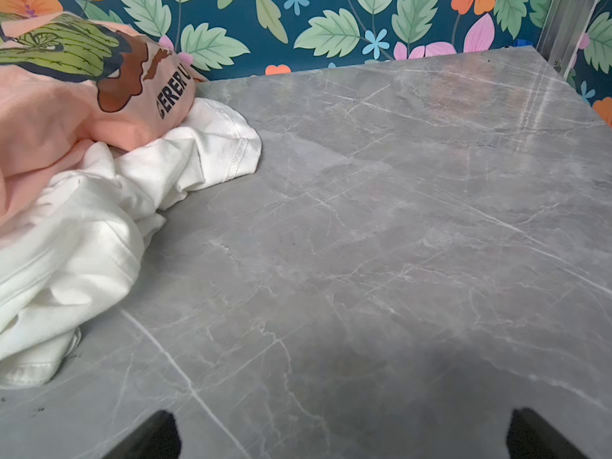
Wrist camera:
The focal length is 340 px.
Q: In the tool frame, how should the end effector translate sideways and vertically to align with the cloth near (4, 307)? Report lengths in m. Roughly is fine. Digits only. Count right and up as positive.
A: [-0.17, -0.02]
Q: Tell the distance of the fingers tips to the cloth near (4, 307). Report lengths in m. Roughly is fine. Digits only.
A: 0.19
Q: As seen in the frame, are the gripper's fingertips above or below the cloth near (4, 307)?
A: below
